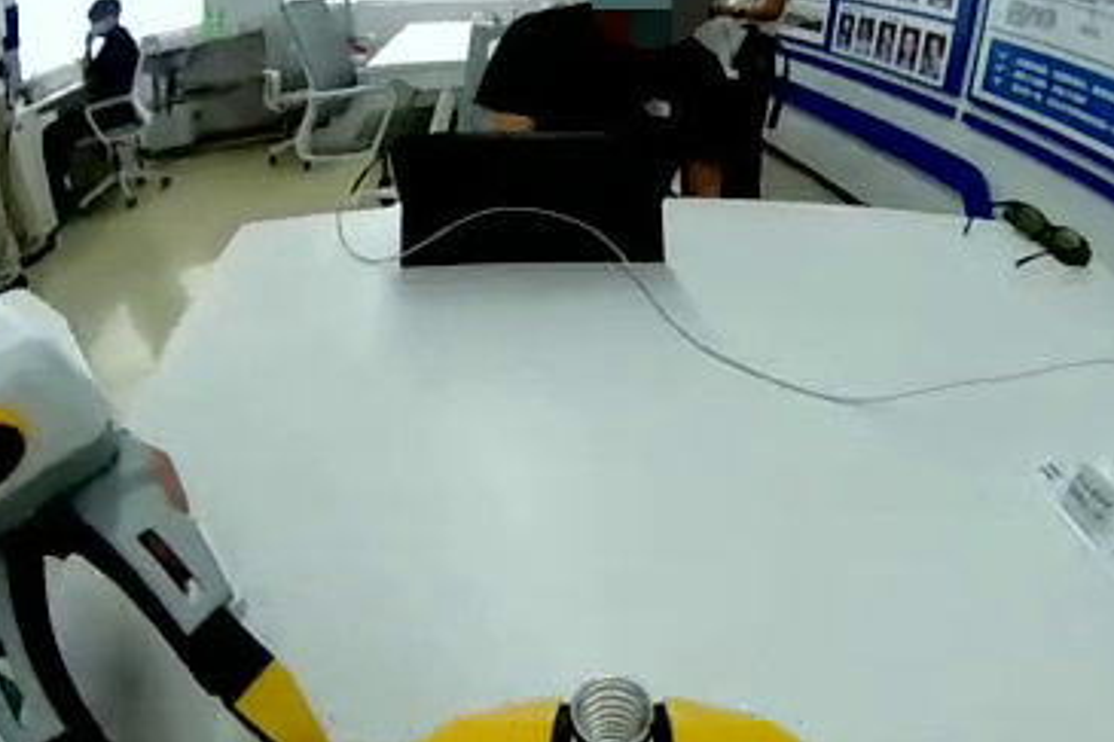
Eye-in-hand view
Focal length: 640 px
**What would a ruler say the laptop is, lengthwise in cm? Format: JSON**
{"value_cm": 21.6}

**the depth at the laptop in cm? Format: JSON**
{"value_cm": 49.8}

